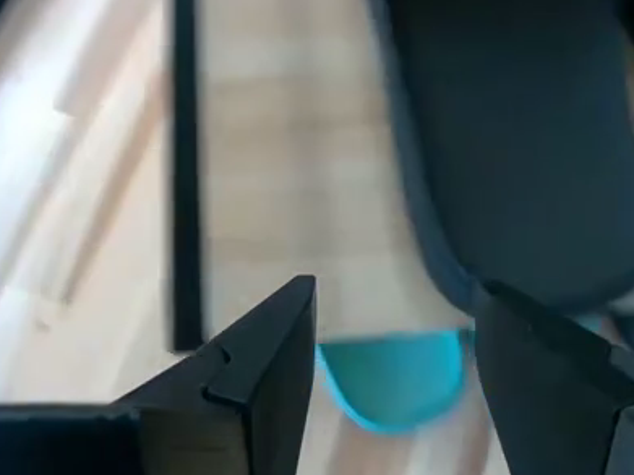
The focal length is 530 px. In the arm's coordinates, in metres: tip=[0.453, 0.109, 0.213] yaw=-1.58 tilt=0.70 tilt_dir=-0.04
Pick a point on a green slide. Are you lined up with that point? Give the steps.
Green slide: pixel (391, 378)
Going straight down, the gripper lands at: (380, 345)
Gap right in the picture ≈ 0.015 m
Gap up in the picture ≈ -0.004 m
Picture right, in the arm's axes = (cos(yaw), sin(yaw)) = (cos(-1.58), sin(-1.58)) = (-0.009, -1.000)
Picture up, in the arm's axes = (-sin(yaw), cos(yaw)) = (1.000, -0.009)
Move = gap right * picture right + gap up * picture up = 0.015 * (-0.009, -1.000) + (-0.004) * (1.000, -0.009) = (-0.004, -0.015) m
New position = tip + move = (0.453, 0.109) + (-0.004, -0.015) = (0.449, 0.094) m
Length of the move = sqrt((-0.004)^2 + (-0.015)^2) = 0.016 m
Lined up (within 0.02 m)? 0.016 < 0.02, so yes
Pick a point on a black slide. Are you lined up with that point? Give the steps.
Black slide: pixel (514, 127)
Going straight down, the gripper lands at: (380, 345)
Gap right in the picture ≈ 0.054 m
Gap up in the picture ≈ 0.084 m
Picture right, in the arm's axes = (cos(yaw), sin(yaw)) = (cos(-1.58), sin(-1.58)) = (-0.009, -1.000)
Picture up, in the arm's axes = (-sin(yaw), cos(yaw)) = (1.000, -0.009)
Move = gap right * picture right + gap up * picture up = 0.054 * (-0.009, -1.000) + 0.084 * (1.000, -0.009) = (0.084, -0.055) m
New position = tip + move = (0.453, 0.109) + (0.084, -0.055) = (0.537, 0.054) m
Length of the move = sqrt(0.084^2 + (-0.055)^2) = 0.100 m
Lined up (within 0.02 m)? 0.100 >= 0.02, so no
